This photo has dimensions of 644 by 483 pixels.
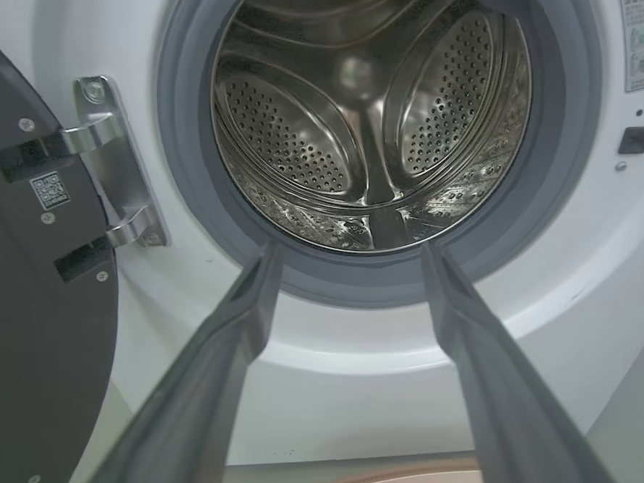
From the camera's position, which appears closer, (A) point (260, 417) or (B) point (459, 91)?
(A) point (260, 417)

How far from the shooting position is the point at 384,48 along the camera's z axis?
0.573 m

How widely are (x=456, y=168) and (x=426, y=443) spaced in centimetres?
47.7

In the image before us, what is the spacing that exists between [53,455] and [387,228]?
53.7cm

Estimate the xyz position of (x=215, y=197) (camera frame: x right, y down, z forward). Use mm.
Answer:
(-89, -37, 307)

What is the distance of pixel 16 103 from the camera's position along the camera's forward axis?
0.681 feet

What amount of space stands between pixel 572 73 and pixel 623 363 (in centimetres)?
35.5

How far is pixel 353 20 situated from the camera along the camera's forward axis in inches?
21.47

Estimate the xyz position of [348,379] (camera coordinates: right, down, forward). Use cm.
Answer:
(2.9, 15.5, 40.1)

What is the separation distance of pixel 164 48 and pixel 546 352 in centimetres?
45.3

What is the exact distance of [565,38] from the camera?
0.729 feet

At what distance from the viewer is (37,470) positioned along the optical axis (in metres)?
0.265

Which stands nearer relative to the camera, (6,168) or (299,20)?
(6,168)

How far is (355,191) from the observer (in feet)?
2.377

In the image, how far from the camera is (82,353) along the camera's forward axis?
274 mm

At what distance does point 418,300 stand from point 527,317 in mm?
119

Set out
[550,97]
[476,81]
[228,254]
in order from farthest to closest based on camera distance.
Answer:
[476,81], [228,254], [550,97]

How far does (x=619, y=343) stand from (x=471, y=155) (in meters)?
0.402

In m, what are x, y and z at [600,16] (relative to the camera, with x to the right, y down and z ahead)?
(0.190, -0.154, 0.214)

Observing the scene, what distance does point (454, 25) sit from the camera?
0.555 m

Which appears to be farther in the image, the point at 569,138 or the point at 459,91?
the point at 459,91

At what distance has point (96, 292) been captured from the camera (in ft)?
0.897

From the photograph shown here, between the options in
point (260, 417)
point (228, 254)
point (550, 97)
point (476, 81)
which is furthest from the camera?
point (476, 81)
